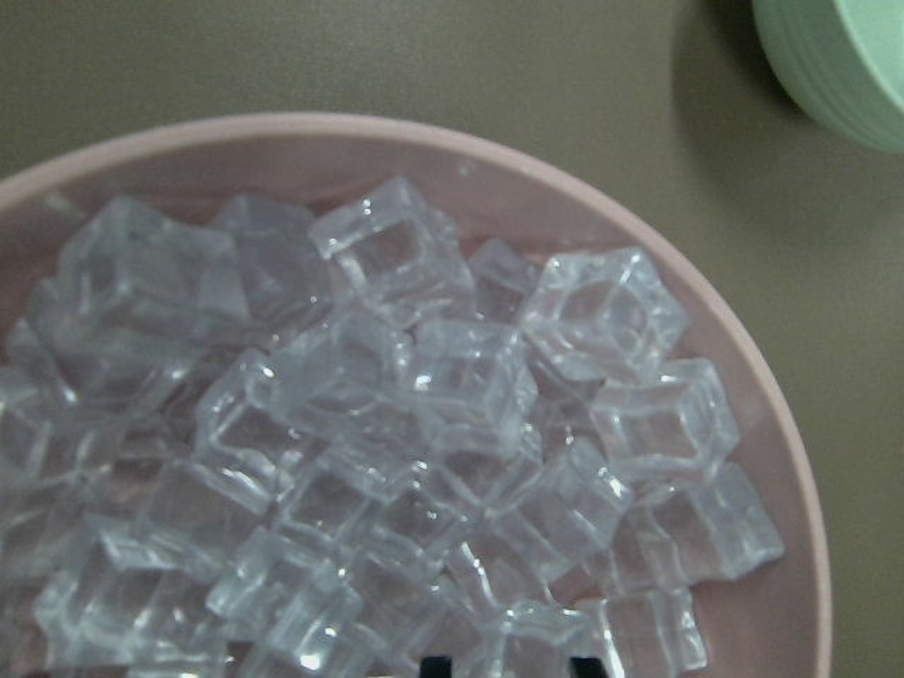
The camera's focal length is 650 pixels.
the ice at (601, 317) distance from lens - 13.1 cm.
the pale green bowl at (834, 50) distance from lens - 20.0 cm.
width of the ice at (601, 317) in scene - 3.3 cm.
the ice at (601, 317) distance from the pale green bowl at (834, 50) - 13.9 cm.
